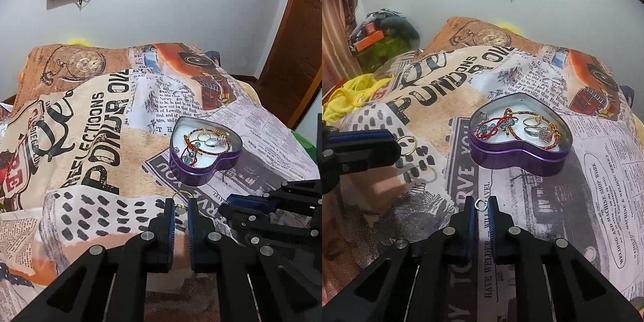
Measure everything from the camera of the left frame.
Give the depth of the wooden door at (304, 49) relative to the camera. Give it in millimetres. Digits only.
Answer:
951
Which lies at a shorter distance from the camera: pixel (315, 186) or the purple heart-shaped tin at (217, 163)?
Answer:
pixel (315, 186)
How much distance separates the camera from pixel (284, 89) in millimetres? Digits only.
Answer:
1434
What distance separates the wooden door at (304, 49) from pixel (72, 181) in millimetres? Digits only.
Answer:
2132
